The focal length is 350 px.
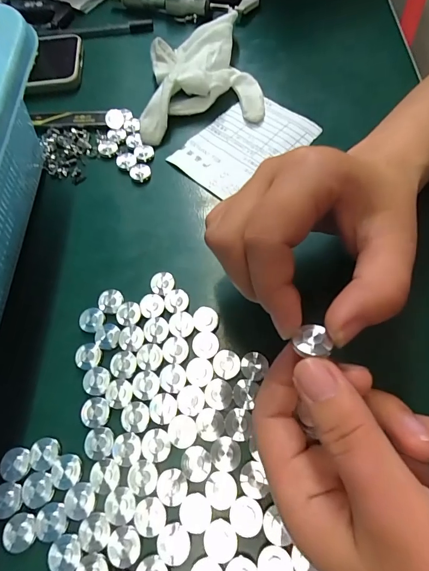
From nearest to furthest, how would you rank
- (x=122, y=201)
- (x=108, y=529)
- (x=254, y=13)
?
1. (x=108, y=529)
2. (x=122, y=201)
3. (x=254, y=13)

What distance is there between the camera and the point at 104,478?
184 millimetres

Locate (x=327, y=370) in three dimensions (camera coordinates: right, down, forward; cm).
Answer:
(4.1, 3.0, 13.2)

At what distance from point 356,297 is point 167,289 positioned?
11.9 cm

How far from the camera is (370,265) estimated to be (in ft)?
0.467

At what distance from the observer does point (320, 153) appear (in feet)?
0.457

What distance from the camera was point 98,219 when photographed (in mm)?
253

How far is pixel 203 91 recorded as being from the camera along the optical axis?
0.902 ft

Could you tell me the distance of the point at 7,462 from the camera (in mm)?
185

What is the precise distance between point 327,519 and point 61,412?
0.470ft

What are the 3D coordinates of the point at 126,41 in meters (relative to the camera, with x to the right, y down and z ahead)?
(-0.091, -0.253, 0.338)

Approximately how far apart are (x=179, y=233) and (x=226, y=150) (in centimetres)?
8.3

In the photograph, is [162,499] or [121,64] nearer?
[162,499]

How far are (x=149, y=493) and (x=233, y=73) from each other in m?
0.302

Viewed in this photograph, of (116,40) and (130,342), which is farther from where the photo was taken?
(116,40)

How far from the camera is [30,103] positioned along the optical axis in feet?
0.968

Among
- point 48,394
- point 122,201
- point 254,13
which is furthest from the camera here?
point 254,13

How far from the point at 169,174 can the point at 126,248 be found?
0.230ft

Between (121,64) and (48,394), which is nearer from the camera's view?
(48,394)

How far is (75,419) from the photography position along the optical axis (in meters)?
0.196

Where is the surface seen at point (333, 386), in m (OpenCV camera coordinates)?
(0.041, 0.035, 0.128)

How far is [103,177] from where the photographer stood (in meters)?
0.266

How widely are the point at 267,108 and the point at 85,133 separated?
15.4 cm
